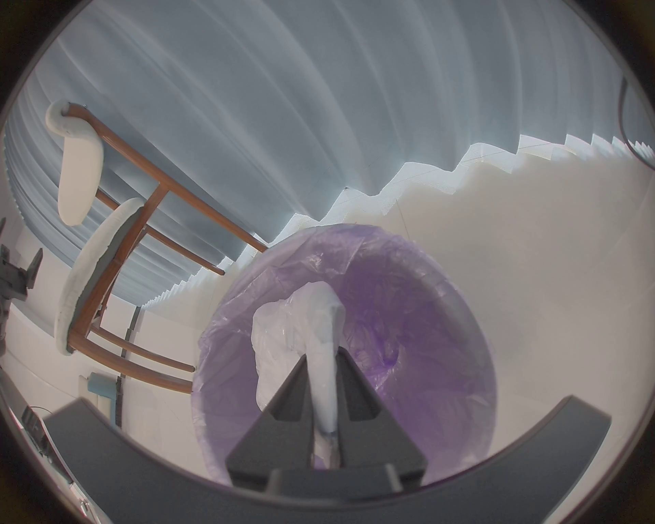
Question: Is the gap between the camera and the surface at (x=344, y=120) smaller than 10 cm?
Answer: No.

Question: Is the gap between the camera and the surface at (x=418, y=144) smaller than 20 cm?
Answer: No.

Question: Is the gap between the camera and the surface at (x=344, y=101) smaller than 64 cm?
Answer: Yes.

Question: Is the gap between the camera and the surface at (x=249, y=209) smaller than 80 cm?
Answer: Yes.

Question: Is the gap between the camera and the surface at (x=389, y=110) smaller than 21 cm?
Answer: No.

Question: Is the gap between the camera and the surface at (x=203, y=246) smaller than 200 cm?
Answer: Yes.

